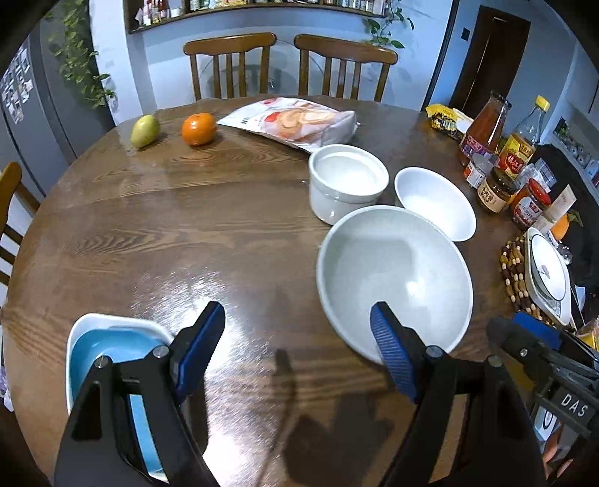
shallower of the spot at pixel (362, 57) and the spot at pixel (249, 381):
the spot at pixel (249, 381)
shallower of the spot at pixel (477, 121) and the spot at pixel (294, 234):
the spot at pixel (294, 234)
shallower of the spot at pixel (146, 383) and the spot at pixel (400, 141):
the spot at pixel (146, 383)
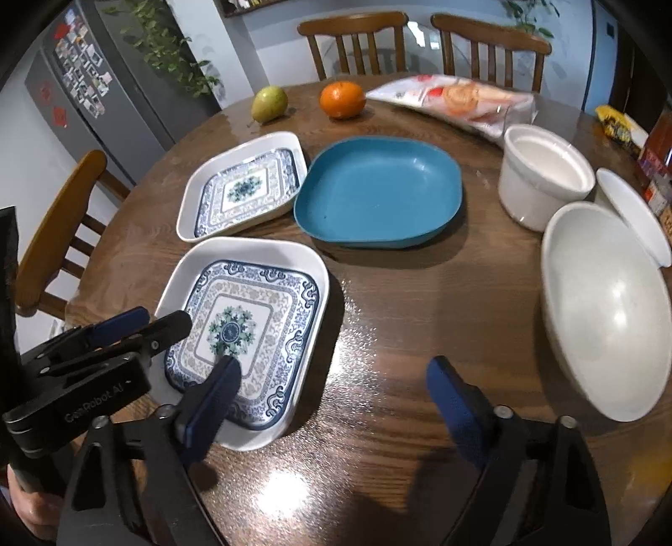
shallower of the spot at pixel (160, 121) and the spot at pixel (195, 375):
the spot at pixel (195, 375)
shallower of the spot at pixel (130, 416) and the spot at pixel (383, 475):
the spot at pixel (383, 475)
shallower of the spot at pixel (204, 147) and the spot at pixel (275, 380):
the spot at pixel (275, 380)
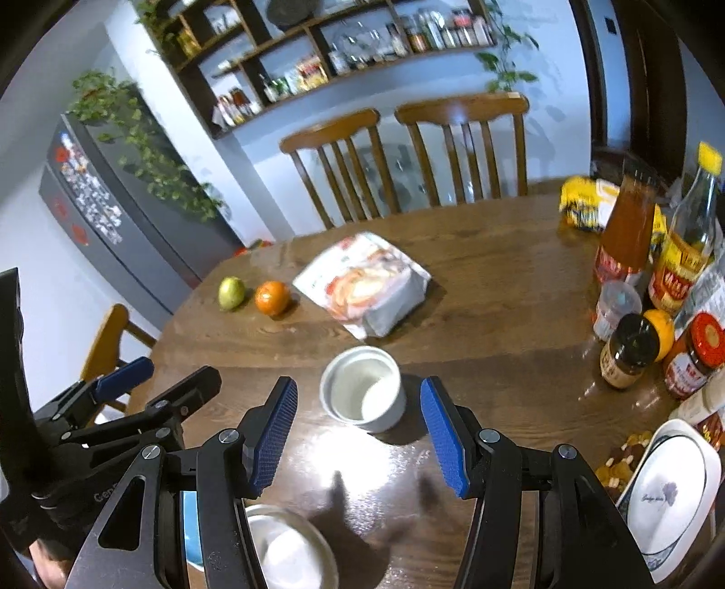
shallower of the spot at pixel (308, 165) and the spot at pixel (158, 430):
the spot at pixel (158, 430)
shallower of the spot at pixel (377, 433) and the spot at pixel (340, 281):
the spot at pixel (377, 433)
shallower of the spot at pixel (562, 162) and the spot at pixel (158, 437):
the spot at pixel (158, 437)
